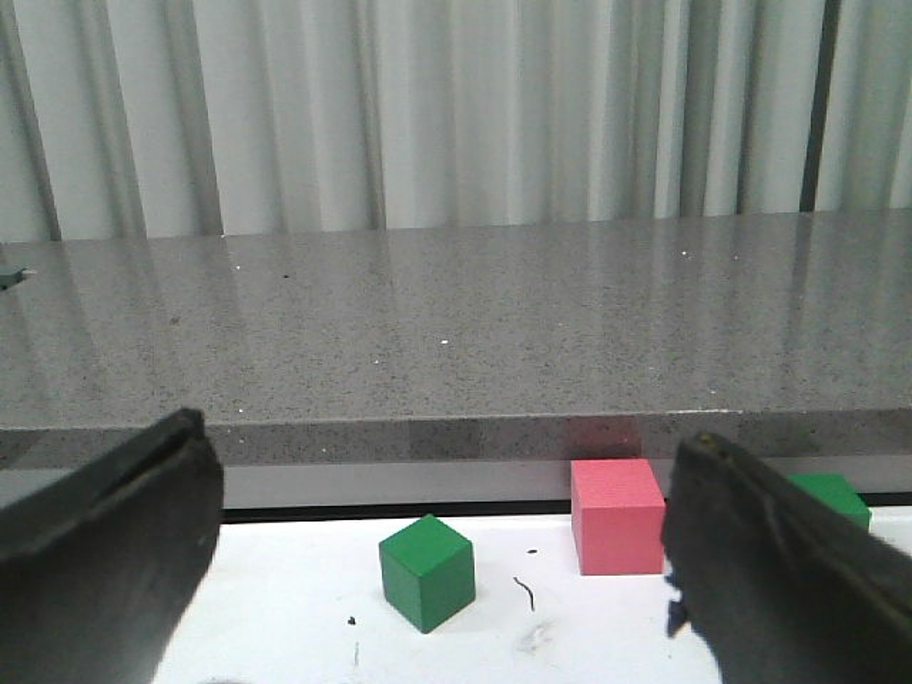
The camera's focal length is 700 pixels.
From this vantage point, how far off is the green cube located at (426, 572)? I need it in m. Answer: Estimated at 0.463 meters.
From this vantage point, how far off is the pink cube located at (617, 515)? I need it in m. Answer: Estimated at 0.500 meters.
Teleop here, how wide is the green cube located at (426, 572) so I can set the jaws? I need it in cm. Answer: Just about 7.5 centimeters.
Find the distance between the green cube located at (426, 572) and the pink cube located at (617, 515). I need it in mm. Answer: approx 142 millimeters
